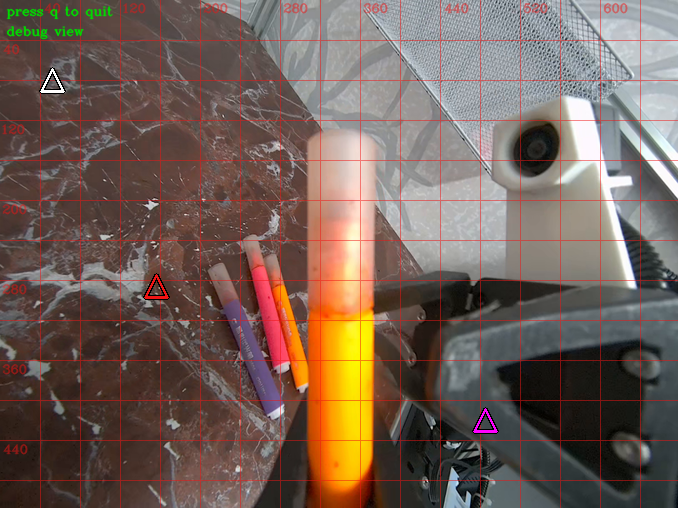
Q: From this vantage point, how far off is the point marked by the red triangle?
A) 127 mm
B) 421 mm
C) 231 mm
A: C
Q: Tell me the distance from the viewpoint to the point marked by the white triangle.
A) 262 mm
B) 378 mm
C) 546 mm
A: A
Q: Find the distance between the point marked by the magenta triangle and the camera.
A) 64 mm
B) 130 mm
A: A
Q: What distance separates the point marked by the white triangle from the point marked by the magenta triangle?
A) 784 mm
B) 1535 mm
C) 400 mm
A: C
